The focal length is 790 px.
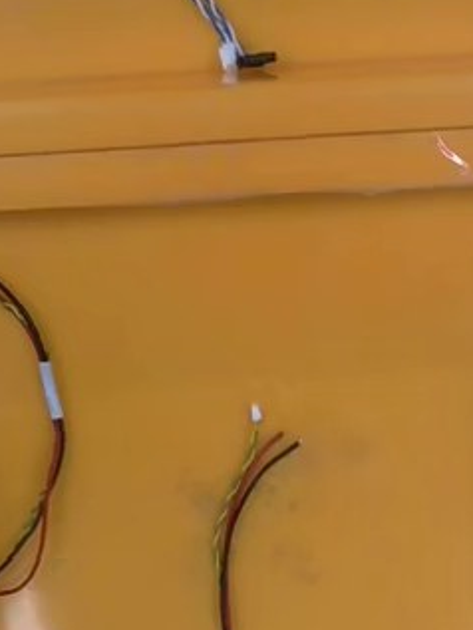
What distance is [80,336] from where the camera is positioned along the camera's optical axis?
11.97 inches

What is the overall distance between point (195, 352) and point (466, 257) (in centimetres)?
10.9

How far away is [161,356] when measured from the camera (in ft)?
1.005

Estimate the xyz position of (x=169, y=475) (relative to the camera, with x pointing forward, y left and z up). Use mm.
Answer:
(321, 27, -65)

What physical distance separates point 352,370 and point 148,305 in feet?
0.274

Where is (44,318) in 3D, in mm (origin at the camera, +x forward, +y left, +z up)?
(302, 73, -1)

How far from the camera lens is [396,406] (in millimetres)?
312

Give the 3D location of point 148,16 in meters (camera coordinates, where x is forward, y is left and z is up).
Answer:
(0.270, 0.031, 0.103)

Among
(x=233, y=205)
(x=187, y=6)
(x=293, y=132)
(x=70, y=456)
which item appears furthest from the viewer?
(x=70, y=456)

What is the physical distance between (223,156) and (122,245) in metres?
0.085

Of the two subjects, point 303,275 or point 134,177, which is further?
point 303,275

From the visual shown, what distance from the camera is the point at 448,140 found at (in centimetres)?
21.9

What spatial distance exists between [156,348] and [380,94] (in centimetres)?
13.6

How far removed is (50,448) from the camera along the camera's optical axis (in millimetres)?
318

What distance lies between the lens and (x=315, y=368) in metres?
0.308

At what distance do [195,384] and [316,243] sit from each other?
73 millimetres

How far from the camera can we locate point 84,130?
220 millimetres

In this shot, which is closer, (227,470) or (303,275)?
(303,275)

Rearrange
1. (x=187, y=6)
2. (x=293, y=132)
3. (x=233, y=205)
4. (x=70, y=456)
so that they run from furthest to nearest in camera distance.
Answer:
1. (x=70, y=456)
2. (x=233, y=205)
3. (x=187, y=6)
4. (x=293, y=132)

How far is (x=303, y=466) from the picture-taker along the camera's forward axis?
0.319 m

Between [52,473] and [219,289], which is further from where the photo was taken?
[52,473]

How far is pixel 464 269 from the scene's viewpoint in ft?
0.971

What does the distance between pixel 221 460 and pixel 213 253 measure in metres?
0.085
